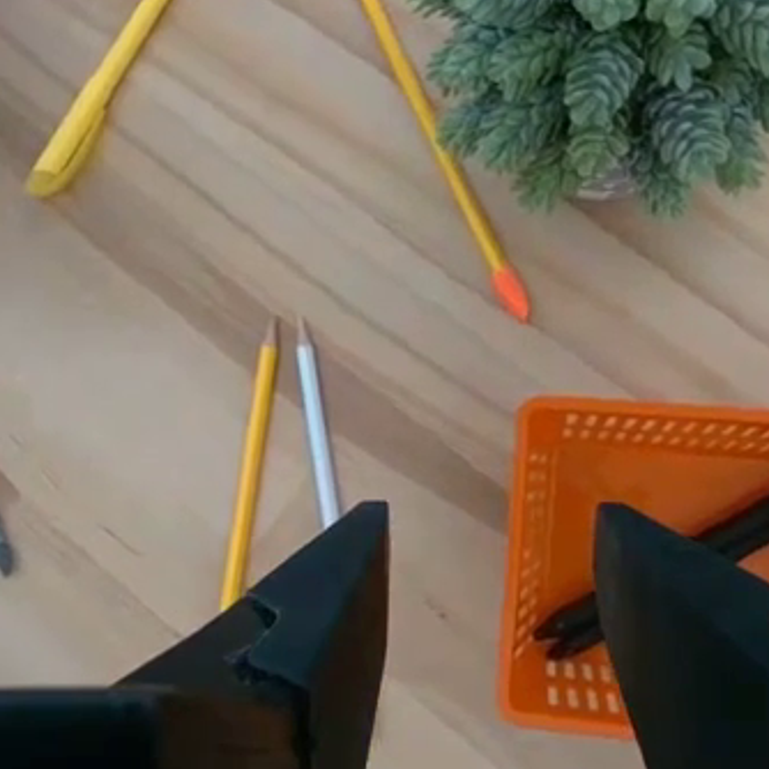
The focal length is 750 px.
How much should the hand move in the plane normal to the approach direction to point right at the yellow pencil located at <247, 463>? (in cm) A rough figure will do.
left: 9 centimetres and down: 9 centimetres
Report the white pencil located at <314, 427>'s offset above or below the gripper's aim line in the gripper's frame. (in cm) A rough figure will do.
down: 7 centimetres
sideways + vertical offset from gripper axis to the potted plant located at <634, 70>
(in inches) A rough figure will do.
right: 2 inches and up: 3 inches
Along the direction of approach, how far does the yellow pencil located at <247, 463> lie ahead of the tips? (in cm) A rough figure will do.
approx. 20 centimetres
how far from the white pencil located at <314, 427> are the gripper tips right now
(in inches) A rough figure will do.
approx. 9 inches
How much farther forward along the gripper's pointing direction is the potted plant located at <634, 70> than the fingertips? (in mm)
approx. 138 millimetres
